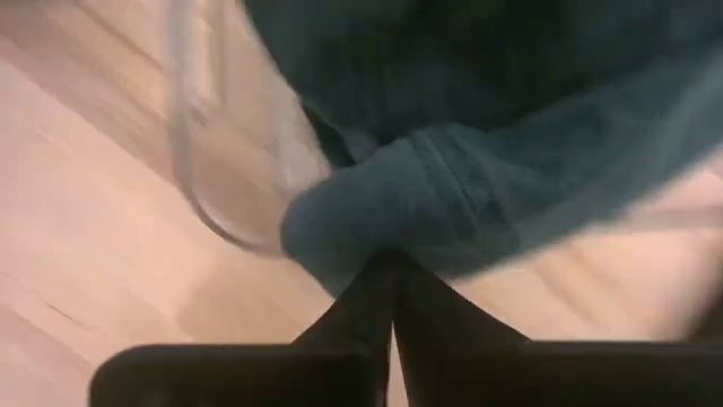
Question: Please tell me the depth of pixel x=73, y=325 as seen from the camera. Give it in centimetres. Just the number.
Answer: 20.9

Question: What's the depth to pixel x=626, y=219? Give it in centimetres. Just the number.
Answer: 23.0

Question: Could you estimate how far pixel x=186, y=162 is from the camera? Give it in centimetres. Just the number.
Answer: 21.2

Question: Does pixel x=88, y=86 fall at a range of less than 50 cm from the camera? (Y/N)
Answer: Y

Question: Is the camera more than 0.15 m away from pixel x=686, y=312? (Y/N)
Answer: Y

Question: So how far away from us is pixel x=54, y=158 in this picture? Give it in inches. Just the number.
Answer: 8.1

